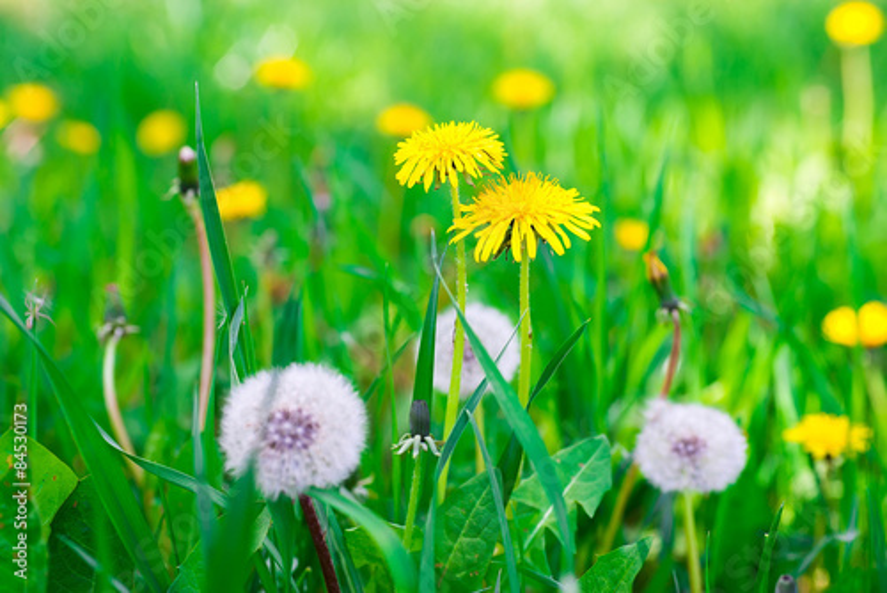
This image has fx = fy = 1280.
The green leaf at pixel (573, 478) or the dandelion puffball at pixel (293, 428): which one is farther away from the camera? Format: JSON Answer: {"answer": "green leaf"}
From where this photo was taken, how far away is the flower stem at pixel (456, 336)? Use m. Round it. Format: JSON Answer: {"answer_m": 0.37}
i need the depth for the point at (346, 444)
Use m. Round it. Format: JSON Answer: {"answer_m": 0.34}
How far apart, point to point, are the flower stem at pixel (456, 336) and the green leaf at pixel (573, 478)? Use m. Round it. Format: JSON Answer: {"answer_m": 0.07}
Who is nearer to the camera, the point at (646, 363) or the point at (556, 212)? Format: JSON Answer: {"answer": "point at (556, 212)"}
